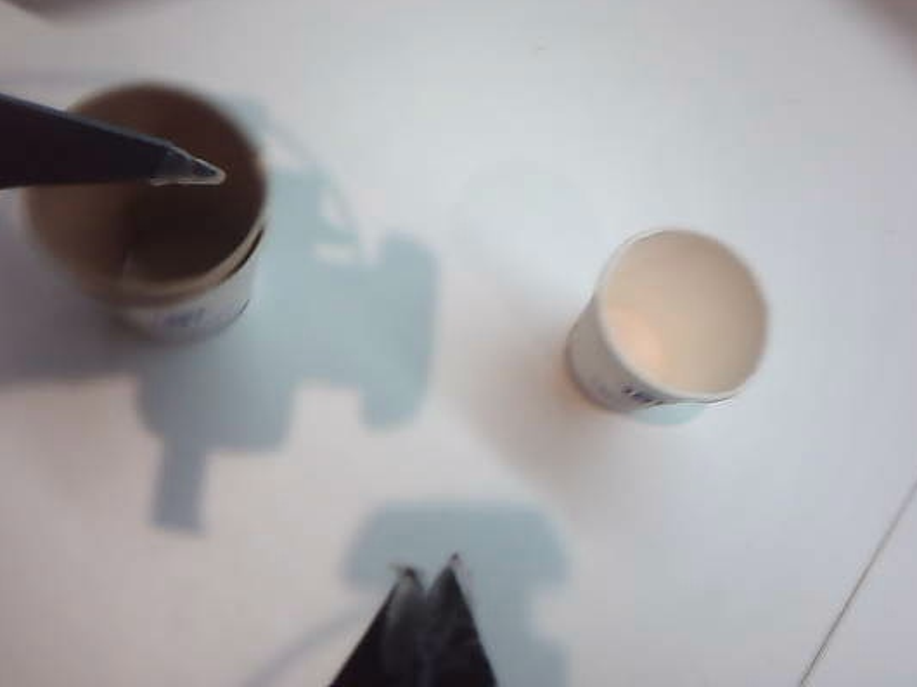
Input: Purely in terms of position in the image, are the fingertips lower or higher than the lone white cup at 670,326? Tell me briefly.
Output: In the image, the fingertips appear lower than the lone white cup at 670,326.
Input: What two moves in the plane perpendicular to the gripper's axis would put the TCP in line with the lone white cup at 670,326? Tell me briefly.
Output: You'd move 3.3 in right and 5.6 in down.
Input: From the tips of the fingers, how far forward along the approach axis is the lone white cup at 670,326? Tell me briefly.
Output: Close to 9.9 in.
